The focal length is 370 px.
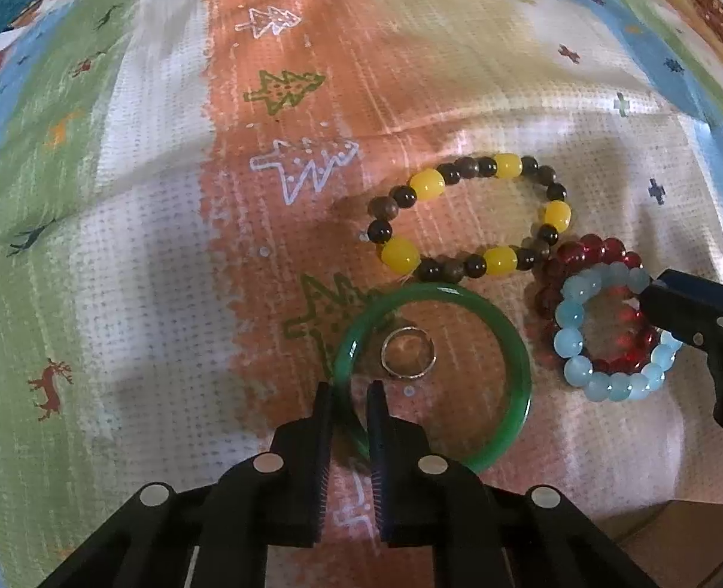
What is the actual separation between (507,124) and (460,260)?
0.075 meters

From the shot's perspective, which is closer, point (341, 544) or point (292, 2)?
point (341, 544)

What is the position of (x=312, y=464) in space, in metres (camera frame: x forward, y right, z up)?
(0.079, -0.011, -0.040)

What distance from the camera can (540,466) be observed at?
11.8cm

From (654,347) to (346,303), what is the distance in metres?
0.143

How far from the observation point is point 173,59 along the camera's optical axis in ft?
0.562

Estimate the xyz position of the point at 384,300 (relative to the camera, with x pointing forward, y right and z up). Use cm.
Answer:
(13.2, 0.8, -0.2)

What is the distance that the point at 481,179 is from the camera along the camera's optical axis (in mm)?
149

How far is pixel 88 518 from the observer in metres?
0.099

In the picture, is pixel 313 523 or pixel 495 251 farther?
pixel 495 251

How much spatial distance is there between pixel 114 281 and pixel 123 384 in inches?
1.63

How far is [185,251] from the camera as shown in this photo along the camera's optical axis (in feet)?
0.429

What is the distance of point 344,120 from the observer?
156mm

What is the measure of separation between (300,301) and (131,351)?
0.069 m

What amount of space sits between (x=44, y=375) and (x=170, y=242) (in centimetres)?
8.8

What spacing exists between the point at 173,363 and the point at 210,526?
79 mm

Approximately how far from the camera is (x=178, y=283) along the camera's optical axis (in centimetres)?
12.8

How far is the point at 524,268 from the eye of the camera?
0.462 ft

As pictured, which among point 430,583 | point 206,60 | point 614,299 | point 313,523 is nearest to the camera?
point 313,523

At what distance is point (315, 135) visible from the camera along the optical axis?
0.152 metres

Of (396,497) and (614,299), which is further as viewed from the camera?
(614,299)

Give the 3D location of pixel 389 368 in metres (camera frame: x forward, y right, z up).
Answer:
(0.127, 0.010, -0.026)

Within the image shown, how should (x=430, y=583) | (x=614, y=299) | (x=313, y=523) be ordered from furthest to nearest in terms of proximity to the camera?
(x=614, y=299)
(x=430, y=583)
(x=313, y=523)
